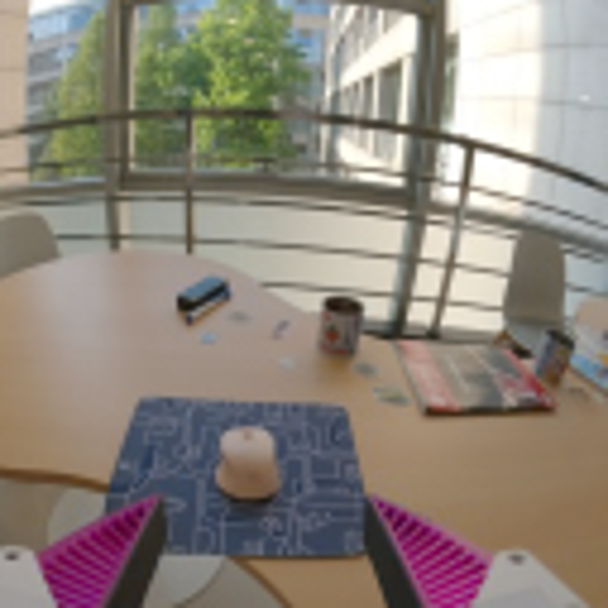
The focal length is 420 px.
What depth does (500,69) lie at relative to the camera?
6.038ft

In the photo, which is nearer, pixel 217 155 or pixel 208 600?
pixel 208 600

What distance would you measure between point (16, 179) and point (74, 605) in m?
2.54

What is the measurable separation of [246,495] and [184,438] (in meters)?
0.13

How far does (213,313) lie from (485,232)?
1665 mm

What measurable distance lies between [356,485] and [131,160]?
77.79 inches

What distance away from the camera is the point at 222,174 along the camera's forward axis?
6.391 ft

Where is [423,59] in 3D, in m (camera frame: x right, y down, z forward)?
(0.597, -1.184, 1.703)

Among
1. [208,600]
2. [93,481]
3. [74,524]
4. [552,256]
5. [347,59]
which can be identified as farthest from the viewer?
[347,59]

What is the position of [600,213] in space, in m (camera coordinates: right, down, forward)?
(1.793, -0.596, 1.985)

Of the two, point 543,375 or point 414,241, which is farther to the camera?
point 414,241

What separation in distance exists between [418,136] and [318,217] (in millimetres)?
637

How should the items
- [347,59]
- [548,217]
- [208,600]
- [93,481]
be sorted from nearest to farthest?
1. [93,481]
2. [208,600]
3. [347,59]
4. [548,217]

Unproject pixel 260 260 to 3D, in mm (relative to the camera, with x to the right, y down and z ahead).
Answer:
(-214, -221, 2111)

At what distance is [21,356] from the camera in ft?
2.05

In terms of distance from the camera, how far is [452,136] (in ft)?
5.75

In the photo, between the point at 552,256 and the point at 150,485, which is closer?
the point at 150,485

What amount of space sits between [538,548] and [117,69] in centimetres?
226.1

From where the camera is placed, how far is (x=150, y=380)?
61.3 cm

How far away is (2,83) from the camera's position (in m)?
1.72

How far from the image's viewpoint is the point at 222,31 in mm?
1685

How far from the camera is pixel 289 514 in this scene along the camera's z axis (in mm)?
421

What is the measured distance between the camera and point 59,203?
1977 mm
